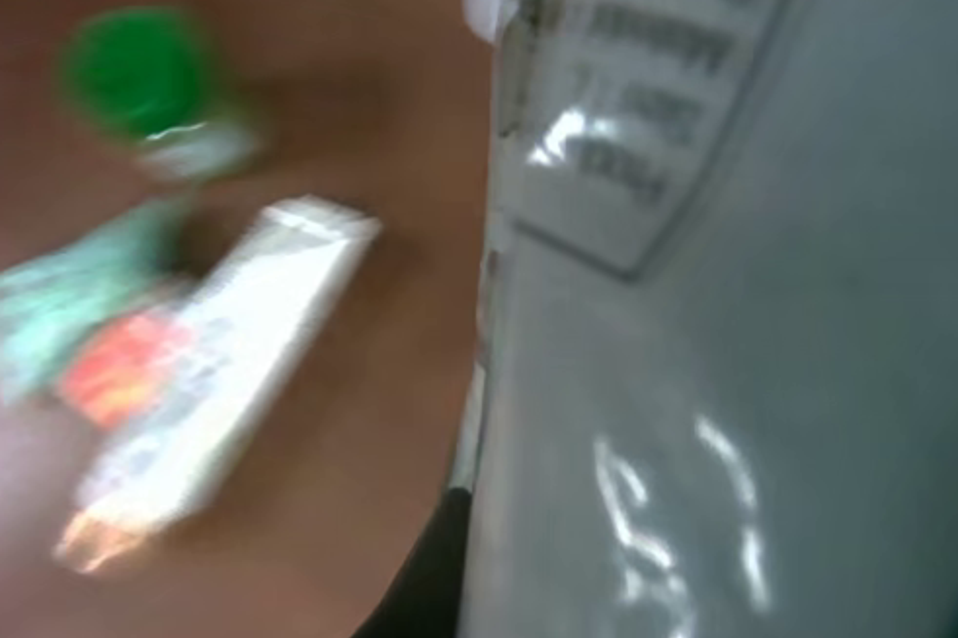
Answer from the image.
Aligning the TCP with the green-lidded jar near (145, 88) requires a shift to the left.
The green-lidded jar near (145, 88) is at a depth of 325 millimetres.
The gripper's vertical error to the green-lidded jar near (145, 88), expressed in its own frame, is 32 millimetres up.
